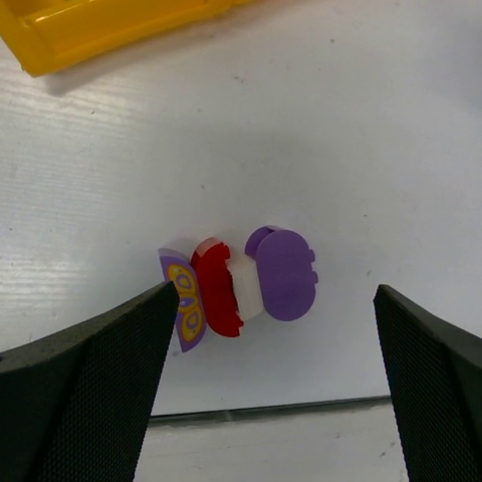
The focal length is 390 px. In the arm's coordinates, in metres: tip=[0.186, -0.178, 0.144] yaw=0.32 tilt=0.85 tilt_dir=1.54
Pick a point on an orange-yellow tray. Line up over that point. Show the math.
Orange-yellow tray: pixel (51, 35)
Going straight down, the gripper lands at: (220, 255)
Gap right in the picture: about -0.087 m
Gap up in the picture: about 0.115 m
Picture right, in the arm's axes = (cos(yaw), sin(yaw)) = (cos(0.32), sin(0.32)) = (0.949, 0.315)
Picture up, in the arm's axes = (-sin(yaw), cos(yaw)) = (-0.315, 0.949)
Move = gap right * picture right + gap up * picture up = -0.087 * (0.949, 0.315) + 0.115 * (-0.315, 0.949) = (-0.119, 0.082) m
New position = tip + move = (0.186, -0.178) + (-0.119, 0.082) = (0.067, -0.096) m
Length of the move = sqrt((-0.119)^2 + 0.082^2) = 0.145 m
Lined up before the move (within 0.02 m)? 0.145 >= 0.02, so no
